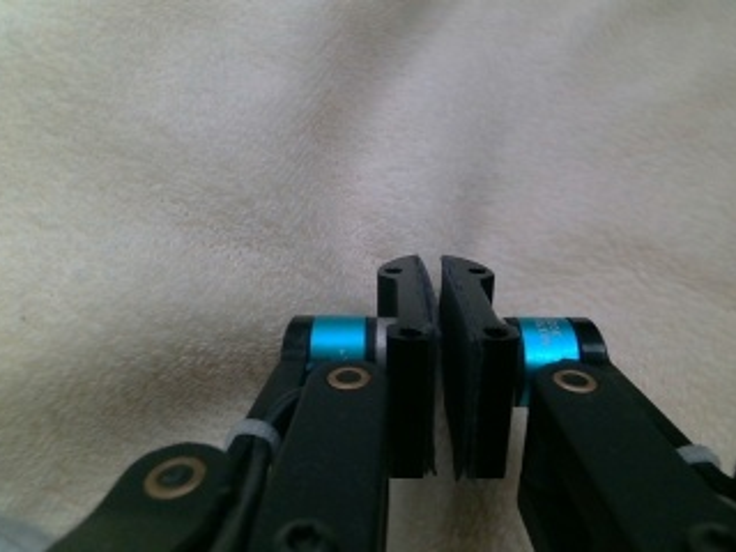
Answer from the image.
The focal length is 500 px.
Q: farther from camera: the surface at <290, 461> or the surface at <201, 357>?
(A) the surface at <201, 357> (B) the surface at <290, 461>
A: (A) the surface at <201, 357>
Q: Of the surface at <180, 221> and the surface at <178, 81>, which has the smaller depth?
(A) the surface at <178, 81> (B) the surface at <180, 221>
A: (B) the surface at <180, 221>
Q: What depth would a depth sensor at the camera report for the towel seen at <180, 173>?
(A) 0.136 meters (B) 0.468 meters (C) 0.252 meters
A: (A) 0.136 meters
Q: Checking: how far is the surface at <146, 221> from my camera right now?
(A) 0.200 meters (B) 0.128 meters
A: (B) 0.128 meters
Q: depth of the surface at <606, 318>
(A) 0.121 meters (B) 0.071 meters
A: (A) 0.121 meters
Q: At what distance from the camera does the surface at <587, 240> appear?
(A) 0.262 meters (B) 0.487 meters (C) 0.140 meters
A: (C) 0.140 meters
